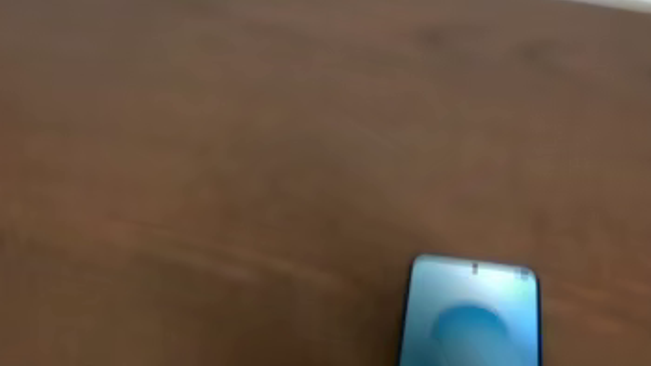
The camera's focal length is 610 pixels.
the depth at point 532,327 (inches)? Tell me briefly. 12.2 inches.
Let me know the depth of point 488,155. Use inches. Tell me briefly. Point 488,155 sits about 16.0 inches away.
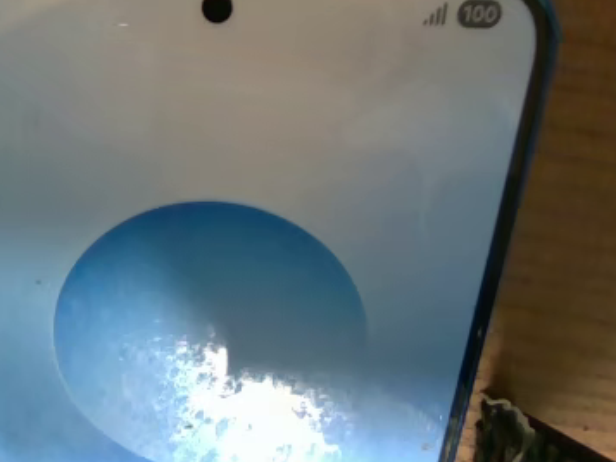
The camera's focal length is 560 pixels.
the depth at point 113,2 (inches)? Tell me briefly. 2.5 inches.
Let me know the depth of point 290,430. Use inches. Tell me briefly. Point 290,430 sits about 3.5 inches away.
